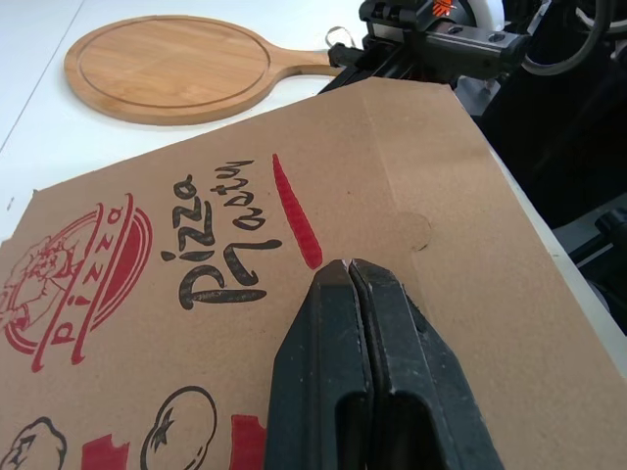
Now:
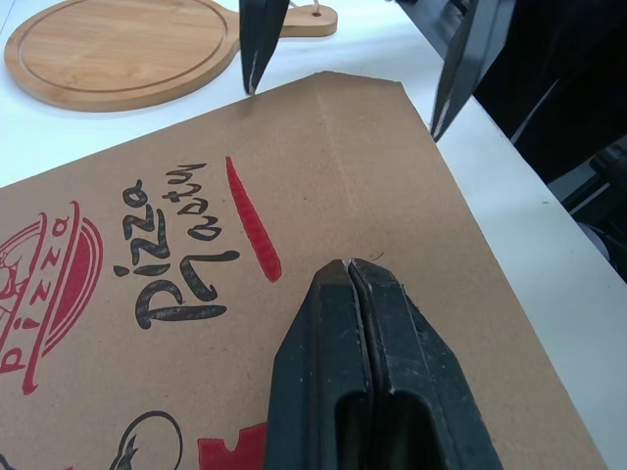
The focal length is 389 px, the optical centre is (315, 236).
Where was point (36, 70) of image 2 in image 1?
[93, 80]
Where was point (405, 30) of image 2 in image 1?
hidden
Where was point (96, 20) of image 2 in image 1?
[151, 40]
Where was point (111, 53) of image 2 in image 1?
[162, 72]
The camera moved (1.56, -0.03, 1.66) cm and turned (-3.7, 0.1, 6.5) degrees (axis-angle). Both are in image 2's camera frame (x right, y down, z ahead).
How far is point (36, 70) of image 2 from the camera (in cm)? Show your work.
Match in image 1: (93, 80)
Lens distortion: small
Without the rotation = (93, 80) rotated by (3.7, -0.1, -6.5) degrees = (68, 77)
Shift in x = 68 - 36 = 32 px
Pixels from centre = 68 - 315 = -247 px
Depth = (focal length · move right - pixels from centre · move ahead) / shift = (389 · 1.56 - (-247) · 1.66) / 32 = (606.84 - (-410.02)) / 32 = 1016.86 / 32 = 31.8 cm
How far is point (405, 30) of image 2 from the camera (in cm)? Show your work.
Match in image 1: hidden, so can't triangulate
Estimated depth ≈ 40.4 cm
